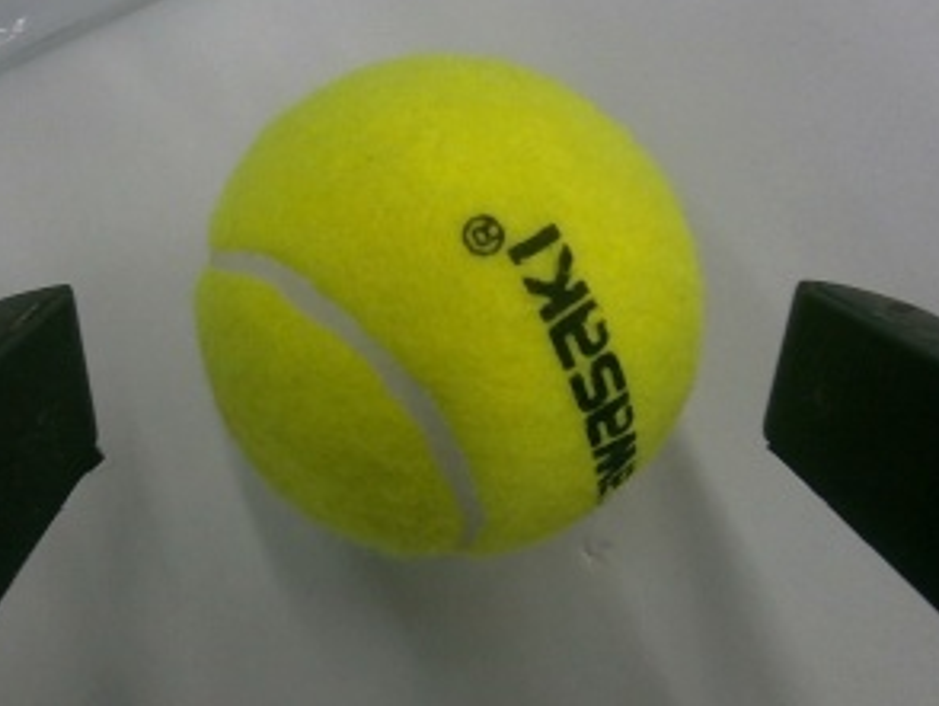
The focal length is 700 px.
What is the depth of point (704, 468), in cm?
12.4
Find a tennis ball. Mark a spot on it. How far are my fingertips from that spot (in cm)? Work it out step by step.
Where the fingertips would meet: pixel (433, 362), depth ≈ 11.2 cm
Tennis ball: pixel (445, 305), depth ≈ 7.0 cm
Ahead = object depth - fingertip depth = 7.0 - 11.2 = -4.2 cm
Right of the fingertips ≈ -0.2 cm
Down from the fingertips ≈ -0.8 cm
Straight-line distance = √(ahead² + right² + down²) = √((-4.2)² + (-0.2)² + (-0.8)²) = 4.3 cm
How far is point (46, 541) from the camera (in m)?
0.127
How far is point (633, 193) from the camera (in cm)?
7.7
